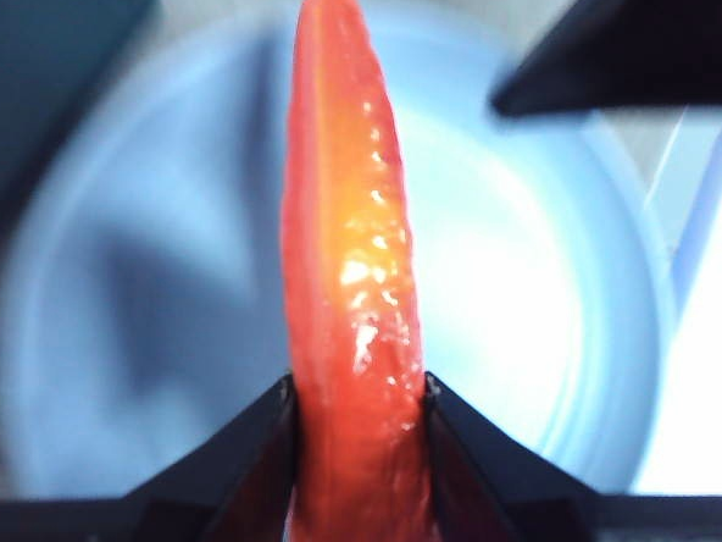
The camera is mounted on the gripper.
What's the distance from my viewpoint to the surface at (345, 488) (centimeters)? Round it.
Looks like 11 centimeters.
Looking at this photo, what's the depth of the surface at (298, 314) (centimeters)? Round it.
I'd estimate 12 centimeters.
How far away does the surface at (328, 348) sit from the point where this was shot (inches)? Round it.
Somewhere near 4 inches.
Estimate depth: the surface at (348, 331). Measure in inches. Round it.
It's 4 inches away.
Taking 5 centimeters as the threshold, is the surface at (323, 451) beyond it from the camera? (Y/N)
Y
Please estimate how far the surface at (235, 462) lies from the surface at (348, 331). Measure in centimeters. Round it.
Best guess: 4 centimeters.
